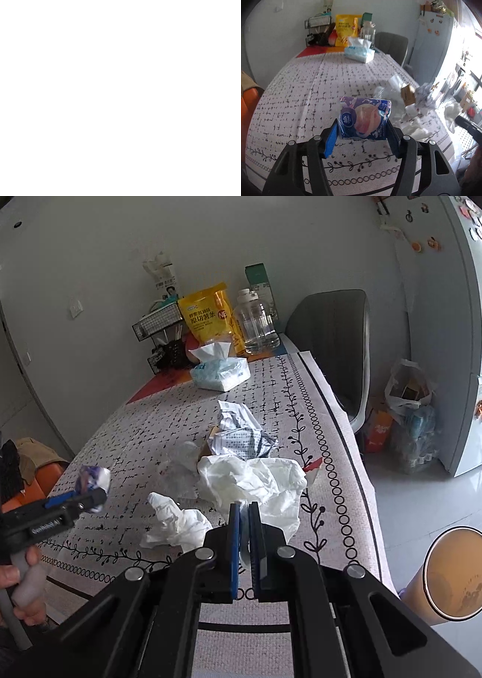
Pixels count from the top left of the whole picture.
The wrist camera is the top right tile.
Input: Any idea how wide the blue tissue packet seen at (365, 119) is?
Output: That'd be about 0.057 m.
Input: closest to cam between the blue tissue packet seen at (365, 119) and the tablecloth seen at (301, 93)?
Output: Looks like the blue tissue packet.
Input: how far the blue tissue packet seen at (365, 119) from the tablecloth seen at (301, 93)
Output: Straight line: 0.239 m.
